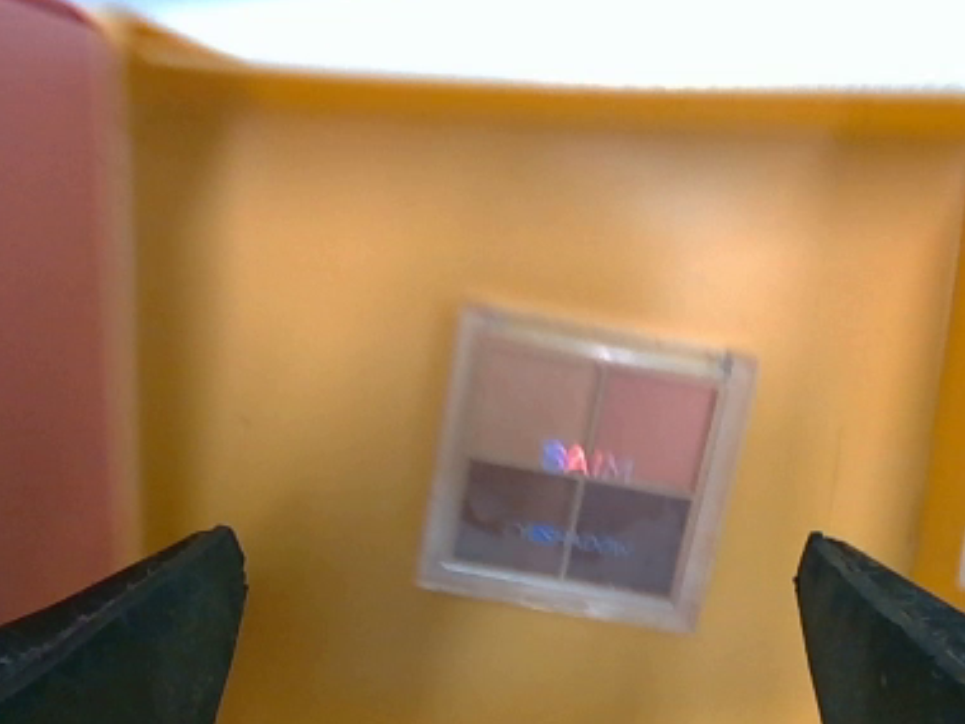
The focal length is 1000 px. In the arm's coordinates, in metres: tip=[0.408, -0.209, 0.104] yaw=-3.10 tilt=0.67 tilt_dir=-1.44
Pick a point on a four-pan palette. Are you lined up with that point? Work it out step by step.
Four-pan palette: pixel (587, 468)
Going straight down, the gripper lands at: (562, 430)
Gap right in the image ≈ 0.006 m
Gap up in the image ≈ -0.009 m
Image right, in the arm's axes = (cos(yaw), sin(yaw)) = (cos(-3.10), sin(-3.10)) = (-0.999, -0.042)
Image up, in the arm's axes = (-sin(yaw), cos(yaw)) = (0.042, -0.999)
Move = gap right × image right + gap up × image up = 0.006 × (-0.999, -0.042) + (-0.009) × (0.042, -0.999) = (-0.006, 0.009) m
New position = tip + move = (0.408, -0.209) + (-0.006, 0.009) = (0.402, -0.200) m
Distance to move = √((-0.006)² + 0.009²) = 0.011 m
Lined up (within 0.02 m)? 0.011 < 0.02, so yes
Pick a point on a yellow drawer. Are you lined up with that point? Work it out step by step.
Yellow drawer: pixel (303, 278)
Going straight down, the gripper lands at: (562, 430)
Gap right in the image ≈ -0.061 m
Gap up in the image ≈ 0.037 m
Image right, in the arm's axes = (cos(yaw), sin(yaw)) = (cos(-3.10), sin(-3.10)) = (-0.999, -0.042)
Image up, in the arm's axes = (-sin(yaw), cos(yaw)) = (0.042, -0.999)
Move = gap right × image right + gap up × image up = -0.061 × (-0.999, -0.042) + 0.037 × (0.042, -0.999) = (0.062, -0.034) m
New position = tip + move = (0.408, -0.209) + (0.062, -0.034) = (0.470, -0.243) m
Distance to move = √(0.062² + (-0.034)²) = 0.071 m
Lined up (within 0.02 m)? 0.071 ≥ 0.02, so no
